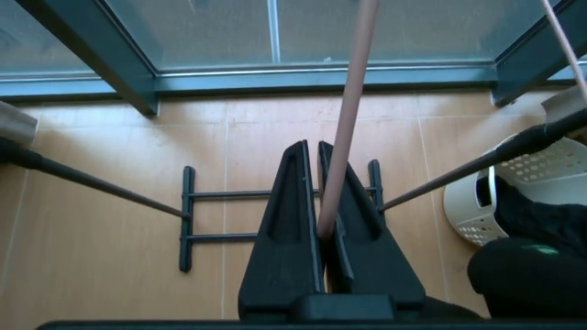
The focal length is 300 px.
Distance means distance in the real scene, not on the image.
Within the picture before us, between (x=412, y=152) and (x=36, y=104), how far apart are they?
5.290 feet

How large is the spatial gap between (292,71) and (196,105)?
429mm

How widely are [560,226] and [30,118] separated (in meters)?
1.93

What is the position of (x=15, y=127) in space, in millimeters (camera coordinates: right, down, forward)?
(-1046, -139, 1130)

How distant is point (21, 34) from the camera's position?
1.01m

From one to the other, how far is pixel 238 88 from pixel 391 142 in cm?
66.7

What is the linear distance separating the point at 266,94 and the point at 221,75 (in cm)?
20.1

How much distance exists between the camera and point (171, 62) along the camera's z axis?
119.3cm

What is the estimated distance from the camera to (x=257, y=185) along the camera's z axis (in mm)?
1177

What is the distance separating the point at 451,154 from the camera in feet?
3.99

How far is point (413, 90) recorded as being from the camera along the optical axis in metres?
1.29

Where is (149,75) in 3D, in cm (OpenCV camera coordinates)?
(-56.3, -35.6, 119.0)

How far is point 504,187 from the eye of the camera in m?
1.14

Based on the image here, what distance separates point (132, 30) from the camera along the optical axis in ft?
3.35

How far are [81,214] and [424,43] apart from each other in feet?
4.86

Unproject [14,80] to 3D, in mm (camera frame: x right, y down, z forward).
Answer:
(-1147, -351, 1236)

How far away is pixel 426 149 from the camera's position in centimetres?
122.0

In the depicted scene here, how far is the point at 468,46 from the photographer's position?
1.17 metres
